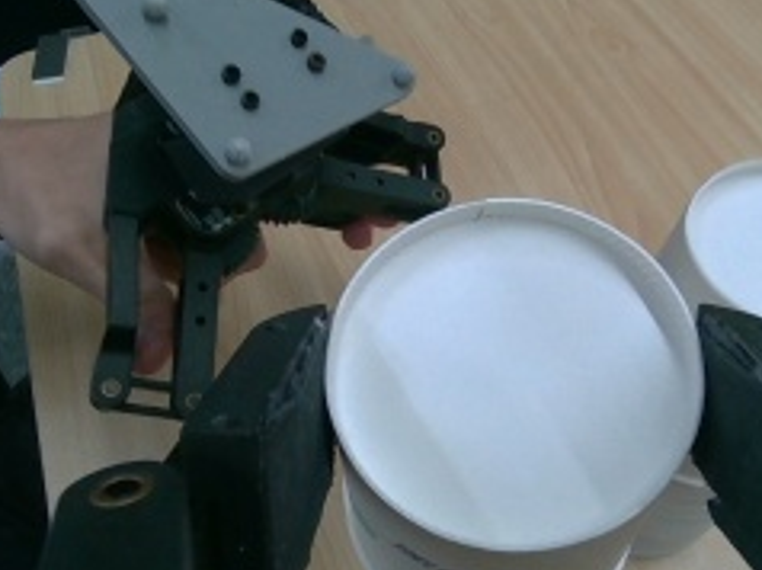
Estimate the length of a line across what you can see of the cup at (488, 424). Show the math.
Physical span: about 4.7 cm
Opposite edges: (342, 450), (702, 387)
Apparent span = sqrt((702 - 342)^2 + (450 - 387)^2) = 365 px
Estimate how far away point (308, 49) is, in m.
0.173
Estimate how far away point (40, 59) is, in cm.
47.8
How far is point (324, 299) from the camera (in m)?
0.371
